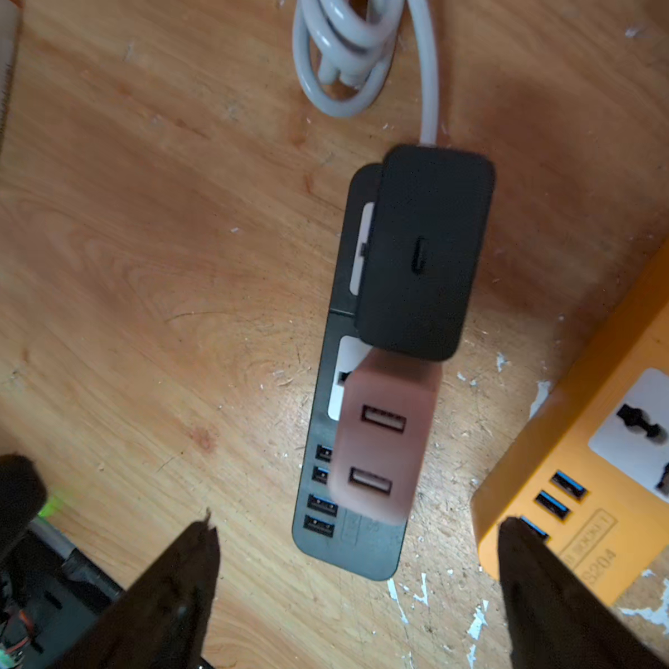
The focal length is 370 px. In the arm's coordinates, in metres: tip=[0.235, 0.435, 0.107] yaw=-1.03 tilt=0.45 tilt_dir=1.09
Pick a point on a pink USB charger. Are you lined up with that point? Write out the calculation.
Pink USB charger: at (382, 440)
Where the gripper would land: (369, 510)
Gap right in the picture ≈ 0.004 m
Gap up in the picture ≈ 0.020 m
Picture right, in the arm's axes = (cos(yaw), sin(yaw)) = (cos(-1.03), sin(-1.03)) = (0.515, -0.857)
Picture up, in the arm's axes = (-sin(yaw), cos(yaw)) = (0.857, 0.515)
Move = gap right × picture right + gap up × picture up = 0.004 × (0.515, -0.857) + 0.020 × (0.857, 0.515) = (0.019, 0.007) m
Target = tip + move = (0.235, 0.435) + (0.019, 0.007) = (0.254, 0.442) m
Length of the move = √(0.019² + 0.007²) = 0.02025 m
Lined up (within 0.02 m)? 0.02025 ≥ 0.02, so no
